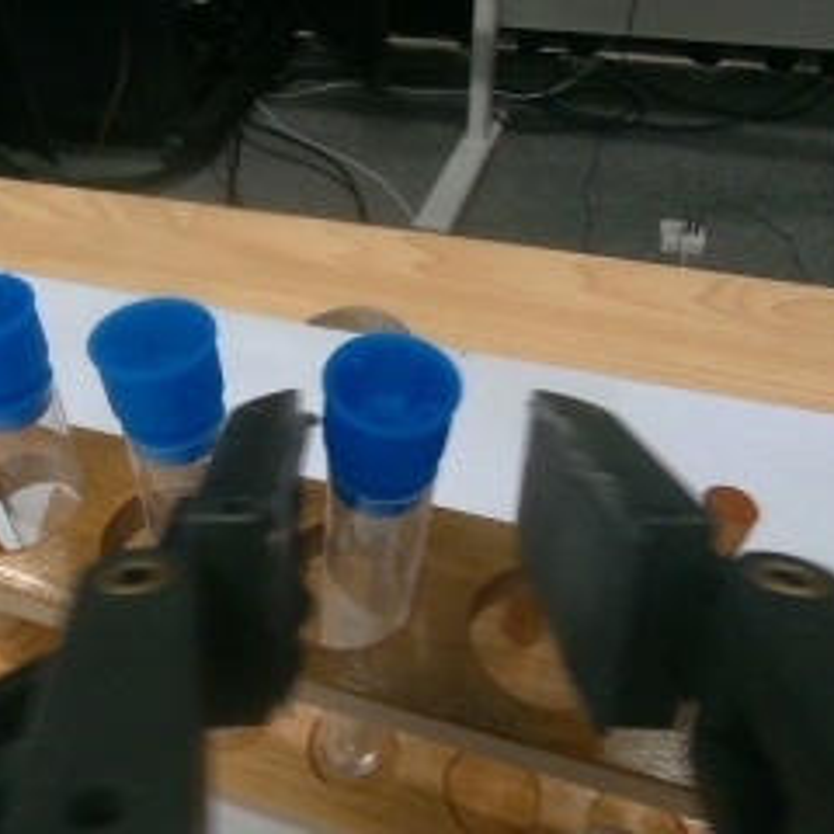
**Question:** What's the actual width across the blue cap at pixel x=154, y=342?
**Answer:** 0.014 meters

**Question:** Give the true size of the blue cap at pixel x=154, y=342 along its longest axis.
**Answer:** 0.022 meters

